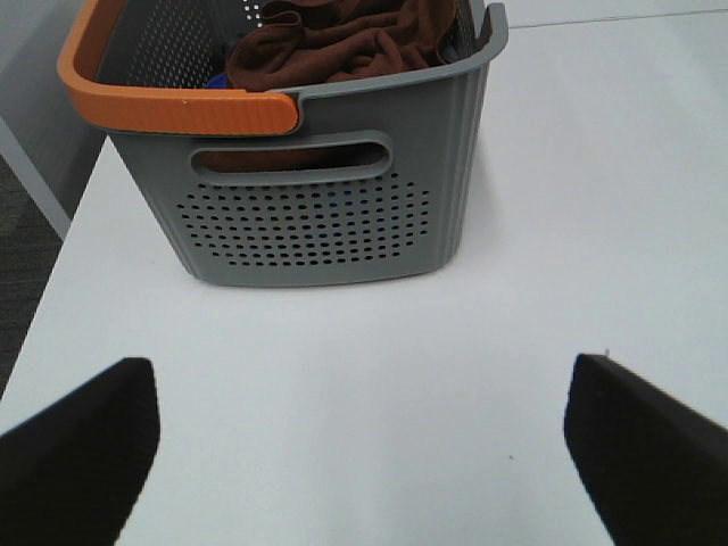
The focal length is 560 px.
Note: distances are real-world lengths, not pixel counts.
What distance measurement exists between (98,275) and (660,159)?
510 millimetres

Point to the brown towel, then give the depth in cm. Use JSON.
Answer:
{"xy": [341, 40], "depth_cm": 49.2}

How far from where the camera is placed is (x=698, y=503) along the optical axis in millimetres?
80

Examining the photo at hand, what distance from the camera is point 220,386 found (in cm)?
40.1

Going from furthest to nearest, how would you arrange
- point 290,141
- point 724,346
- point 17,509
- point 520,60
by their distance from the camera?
point 520,60, point 724,346, point 290,141, point 17,509

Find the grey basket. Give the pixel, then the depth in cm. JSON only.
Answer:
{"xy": [330, 228], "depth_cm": 38.9}

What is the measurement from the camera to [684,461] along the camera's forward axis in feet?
0.274

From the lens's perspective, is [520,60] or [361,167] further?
[520,60]

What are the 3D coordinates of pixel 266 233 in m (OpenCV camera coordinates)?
(-0.067, -0.010, 0.392)

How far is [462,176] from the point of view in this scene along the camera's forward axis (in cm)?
37.9

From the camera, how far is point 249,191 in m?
0.359

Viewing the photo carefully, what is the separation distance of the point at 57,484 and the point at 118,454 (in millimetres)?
19

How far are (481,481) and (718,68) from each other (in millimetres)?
527

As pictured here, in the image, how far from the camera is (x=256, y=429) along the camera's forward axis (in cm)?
37.9

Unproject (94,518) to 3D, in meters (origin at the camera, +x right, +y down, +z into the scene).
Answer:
(-0.045, 0.045, 0.095)

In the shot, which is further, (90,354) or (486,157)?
(486,157)

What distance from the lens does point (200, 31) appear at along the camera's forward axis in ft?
1.879

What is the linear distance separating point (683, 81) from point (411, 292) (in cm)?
39.9

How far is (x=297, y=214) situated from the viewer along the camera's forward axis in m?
0.376
